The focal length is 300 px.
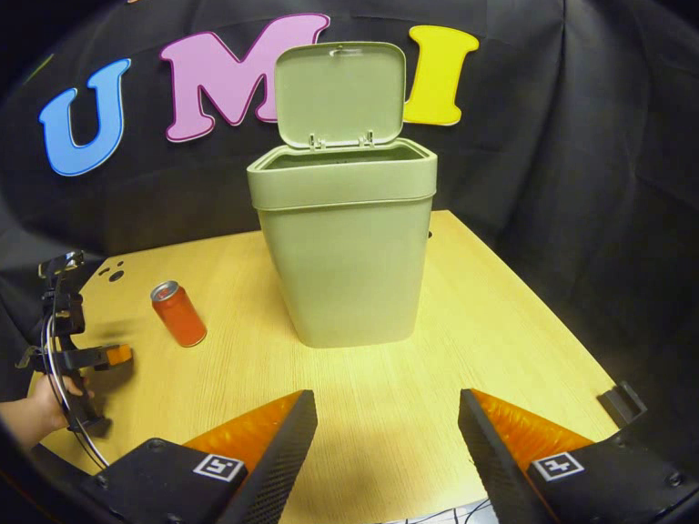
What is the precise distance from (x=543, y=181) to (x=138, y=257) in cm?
118.7

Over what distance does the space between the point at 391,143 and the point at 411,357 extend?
1.179 ft

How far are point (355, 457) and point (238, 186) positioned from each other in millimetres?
644

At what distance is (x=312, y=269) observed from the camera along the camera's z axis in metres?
0.32

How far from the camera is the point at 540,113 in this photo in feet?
1.75

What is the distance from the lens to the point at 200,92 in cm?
44.0

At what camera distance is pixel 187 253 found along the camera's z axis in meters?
0.71

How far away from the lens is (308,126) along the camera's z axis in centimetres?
39.3

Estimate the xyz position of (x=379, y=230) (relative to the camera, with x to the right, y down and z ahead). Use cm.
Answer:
(3.0, -3.6, 29.2)

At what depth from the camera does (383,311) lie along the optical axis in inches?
14.43

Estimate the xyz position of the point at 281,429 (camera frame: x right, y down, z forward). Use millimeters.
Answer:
(-31, 78, 101)

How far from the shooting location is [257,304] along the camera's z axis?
0.52 m

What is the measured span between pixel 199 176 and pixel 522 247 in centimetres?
90.0

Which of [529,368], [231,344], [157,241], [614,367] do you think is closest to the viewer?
[529,368]

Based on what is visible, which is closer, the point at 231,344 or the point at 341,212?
the point at 341,212

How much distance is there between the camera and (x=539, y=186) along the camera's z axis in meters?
0.65

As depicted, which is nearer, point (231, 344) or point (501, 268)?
point (231, 344)

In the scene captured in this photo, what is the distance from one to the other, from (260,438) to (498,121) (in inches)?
30.75

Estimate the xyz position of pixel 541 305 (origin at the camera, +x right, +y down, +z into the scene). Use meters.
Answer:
(0.340, 0.086, 0.434)

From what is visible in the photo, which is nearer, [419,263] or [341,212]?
[341,212]

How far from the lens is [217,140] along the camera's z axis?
1.757ft

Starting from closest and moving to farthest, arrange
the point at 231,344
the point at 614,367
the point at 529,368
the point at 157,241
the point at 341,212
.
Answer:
the point at 341,212
the point at 529,368
the point at 231,344
the point at 614,367
the point at 157,241

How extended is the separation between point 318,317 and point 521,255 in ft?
2.27
